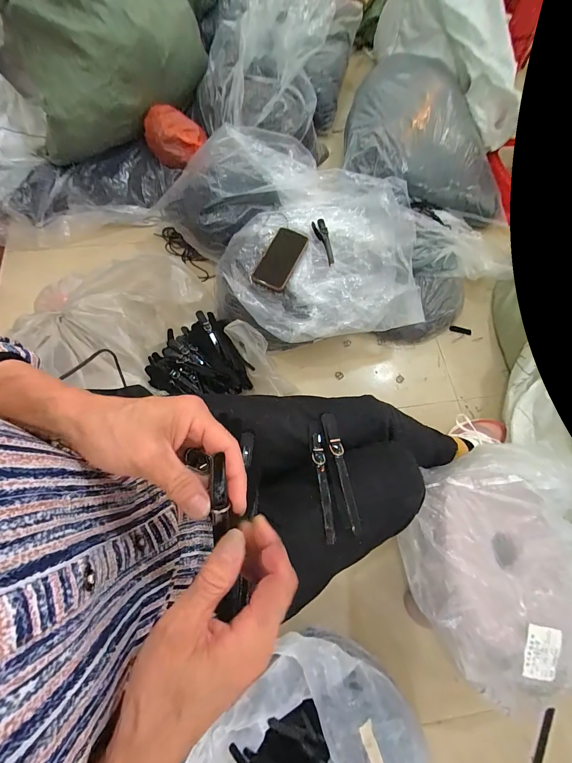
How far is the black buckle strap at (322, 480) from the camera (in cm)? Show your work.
Opposite edges: (314, 431), (333, 544)
True span ≈ 13.8 cm
Apparent span = √((333 − 314)² + (544 − 431)²) = 115 px
Focal length ≈ 320 px
Depth = focal length × true span / apparent span = 320 × 13.8 / 115 = 38.4 cm
